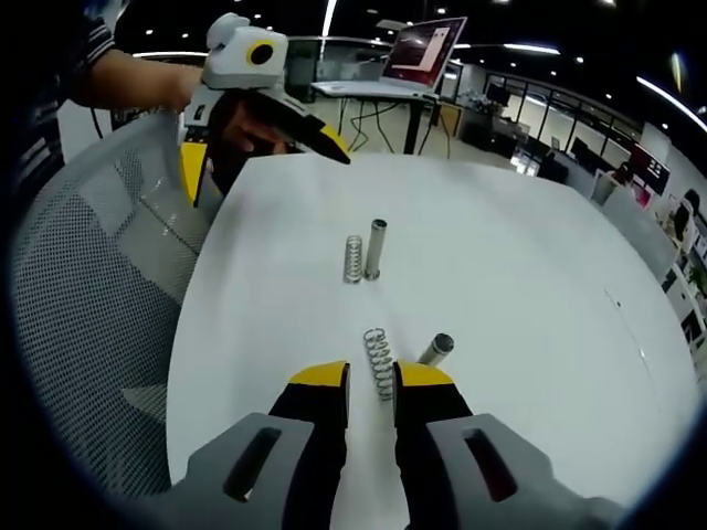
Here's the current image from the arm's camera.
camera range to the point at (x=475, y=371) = 14.9 centimetres
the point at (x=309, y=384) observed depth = 8.2 centimetres
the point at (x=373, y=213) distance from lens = 29.3 centimetres
